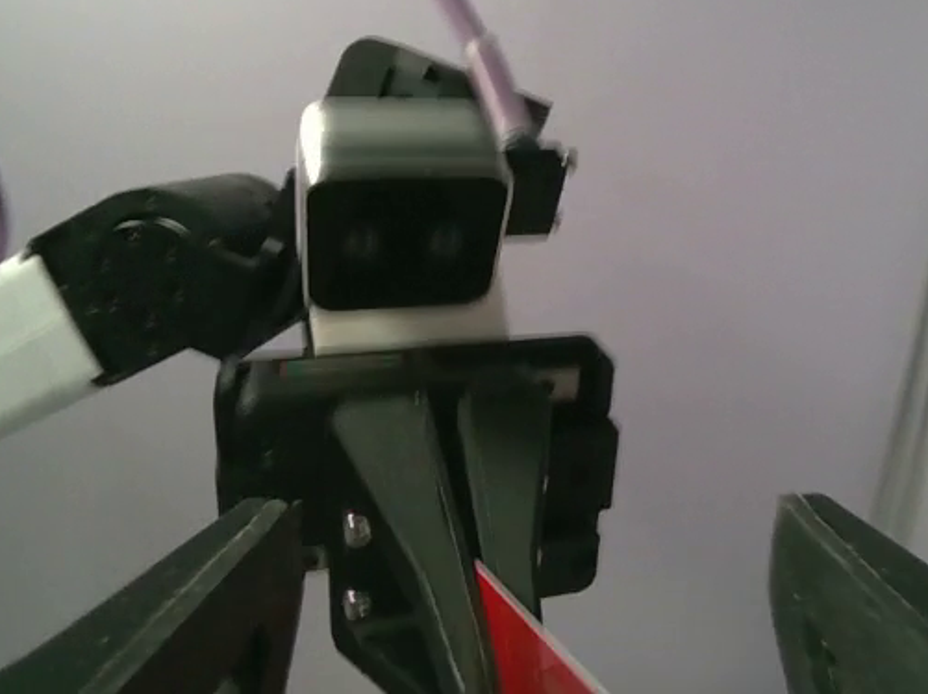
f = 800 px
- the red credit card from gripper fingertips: 1.9 inches
